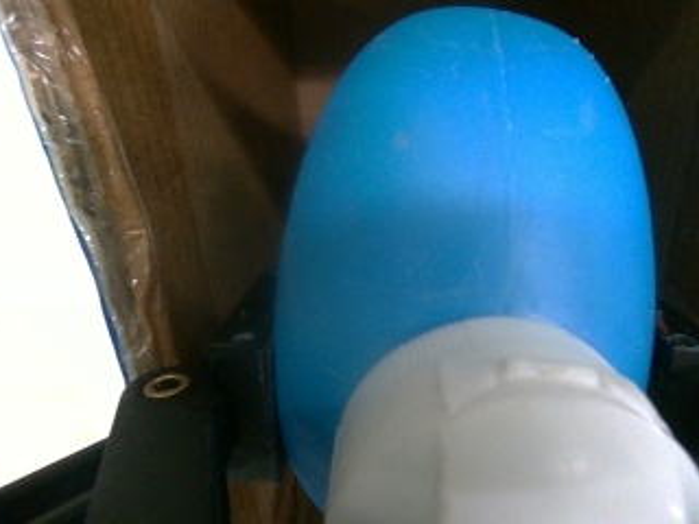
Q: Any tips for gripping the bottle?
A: Hold it by the sides of the body with gentle, even pressure and keep it upright in case it's not empty.
Q: How far away does the blue bottle at 466,208 sit from the point where this was shot? In mm, please. Number only.
A: 66
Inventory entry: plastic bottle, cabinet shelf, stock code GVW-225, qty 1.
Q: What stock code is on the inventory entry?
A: GVW-225
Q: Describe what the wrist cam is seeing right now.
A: A close-up, slightly blurry view from above of a blue plastic bottle with a white cap, with black gripper parts on either side and brown wood-look surfaces behind it.
